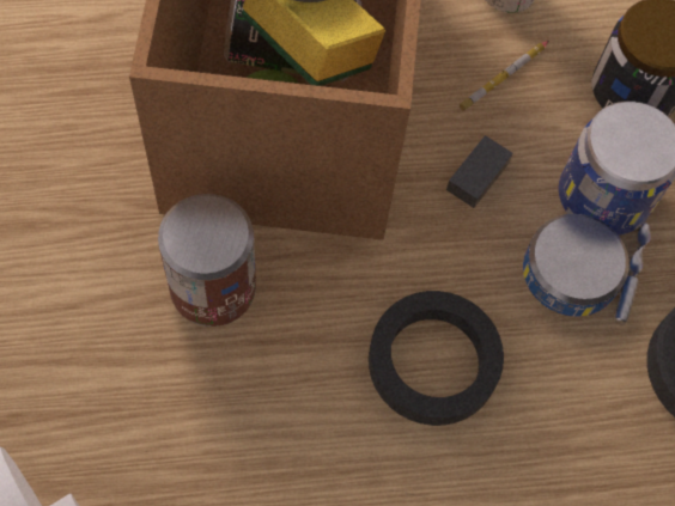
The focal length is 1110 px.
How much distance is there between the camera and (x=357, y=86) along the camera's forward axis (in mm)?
1045

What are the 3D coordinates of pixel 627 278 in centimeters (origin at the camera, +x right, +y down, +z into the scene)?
(25.1, 2.2, 97.0)

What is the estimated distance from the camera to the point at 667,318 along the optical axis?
93.2cm

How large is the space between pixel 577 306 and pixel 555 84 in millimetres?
238

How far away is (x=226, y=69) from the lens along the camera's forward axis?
1.05 meters

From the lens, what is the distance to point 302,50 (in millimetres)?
860

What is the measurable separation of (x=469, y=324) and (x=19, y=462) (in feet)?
1.26

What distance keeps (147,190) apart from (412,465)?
33.6 centimetres

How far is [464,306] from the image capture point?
3.071 ft

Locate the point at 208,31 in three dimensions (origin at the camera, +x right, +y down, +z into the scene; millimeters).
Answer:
(-123, -212, 1062)

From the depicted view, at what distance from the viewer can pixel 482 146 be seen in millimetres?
1006

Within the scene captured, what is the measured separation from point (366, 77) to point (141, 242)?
0.869 feet

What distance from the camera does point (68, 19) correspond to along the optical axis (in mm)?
1064

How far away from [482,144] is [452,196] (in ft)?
0.18

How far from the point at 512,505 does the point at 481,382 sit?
100 mm

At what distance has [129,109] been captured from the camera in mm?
1026

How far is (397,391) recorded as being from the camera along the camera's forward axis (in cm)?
90.3

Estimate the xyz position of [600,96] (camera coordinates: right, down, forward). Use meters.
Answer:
(0.243, -0.145, 1.038)
